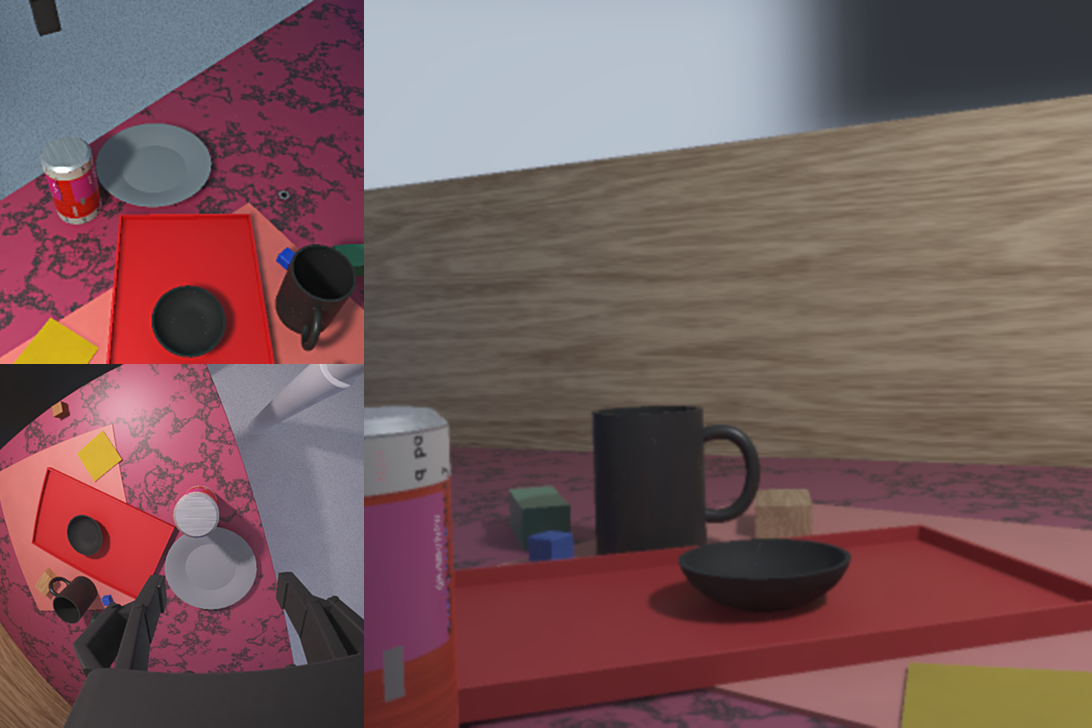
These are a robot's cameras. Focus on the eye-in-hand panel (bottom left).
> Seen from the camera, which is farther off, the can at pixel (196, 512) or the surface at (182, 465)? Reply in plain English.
Of the two, the can at pixel (196, 512) and the surface at (182, 465), the farther is the surface at (182, 465).
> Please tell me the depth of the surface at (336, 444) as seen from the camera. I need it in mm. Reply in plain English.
Seen from the camera, the surface at (336, 444) lies at a depth of 1113 millimetres.
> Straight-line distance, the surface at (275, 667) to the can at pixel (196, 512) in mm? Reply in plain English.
The segment joining the surface at (275, 667) and the can at pixel (196, 512) has a length of 525 millimetres.
